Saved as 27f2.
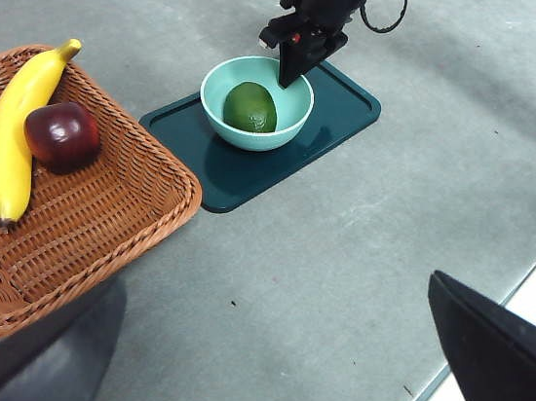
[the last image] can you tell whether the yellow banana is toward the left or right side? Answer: Left.
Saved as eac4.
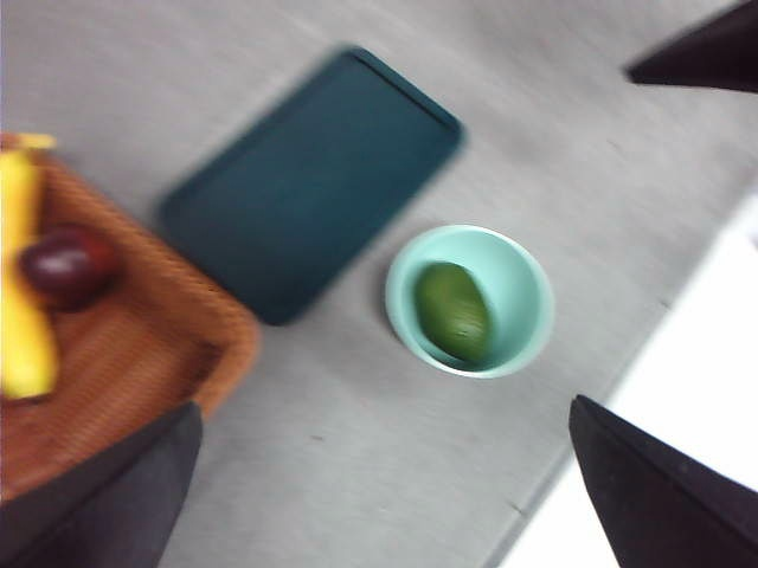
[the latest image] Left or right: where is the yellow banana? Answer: Left.
